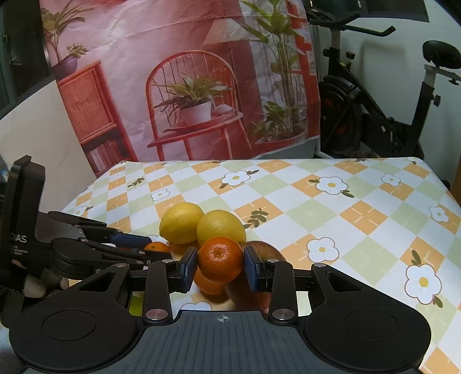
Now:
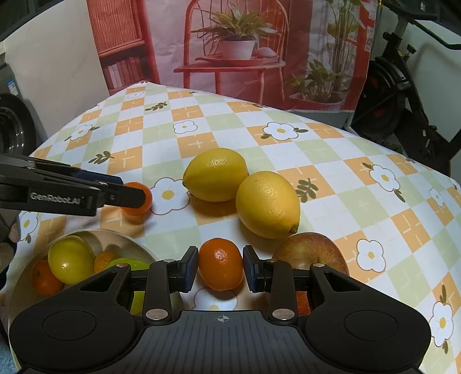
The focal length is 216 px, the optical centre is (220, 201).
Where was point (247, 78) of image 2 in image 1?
[213, 138]
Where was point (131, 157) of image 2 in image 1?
[122, 225]
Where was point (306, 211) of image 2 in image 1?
[258, 233]
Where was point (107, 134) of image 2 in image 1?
[100, 212]
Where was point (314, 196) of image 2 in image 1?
[265, 220]
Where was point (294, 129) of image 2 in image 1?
[247, 172]
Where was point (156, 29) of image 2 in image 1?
[124, 111]
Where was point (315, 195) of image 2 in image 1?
[266, 219]
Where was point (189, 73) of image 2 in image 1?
[161, 146]
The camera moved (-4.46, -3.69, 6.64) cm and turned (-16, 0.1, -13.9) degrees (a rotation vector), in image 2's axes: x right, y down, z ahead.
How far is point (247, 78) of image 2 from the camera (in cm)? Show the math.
In image 1: (213, 138)
Lens distortion: too large to triangulate
Depth by eye ≈ 79.2 cm
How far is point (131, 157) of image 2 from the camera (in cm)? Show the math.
In image 1: (122, 225)
Lens distortion: too large to triangulate
Depth by eye ≈ 29.7 cm
